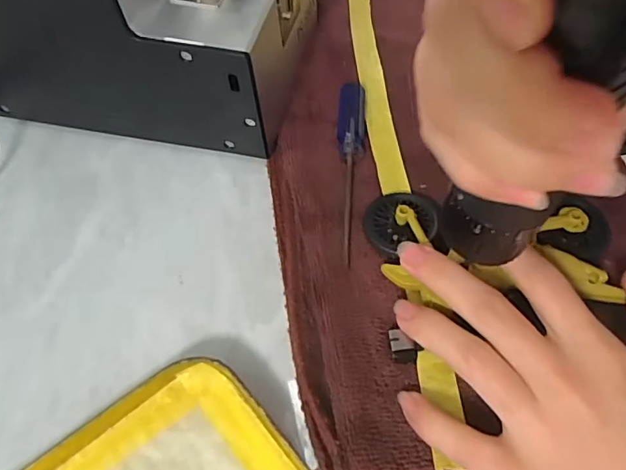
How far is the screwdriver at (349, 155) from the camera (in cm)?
27.7
